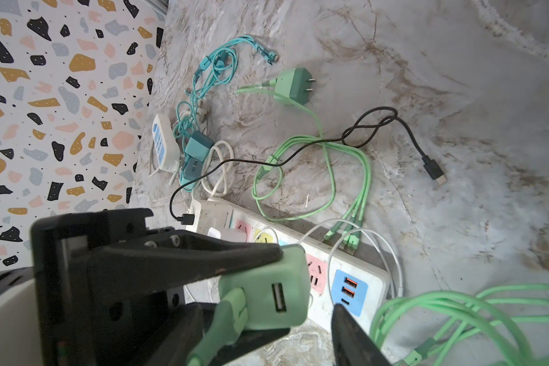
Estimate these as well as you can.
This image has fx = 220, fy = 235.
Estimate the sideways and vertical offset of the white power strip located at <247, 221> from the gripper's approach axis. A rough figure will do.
Move the gripper 1 inch left and 4 inches down.

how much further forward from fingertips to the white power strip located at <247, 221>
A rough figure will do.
The white power strip located at <247, 221>: 8 inches.

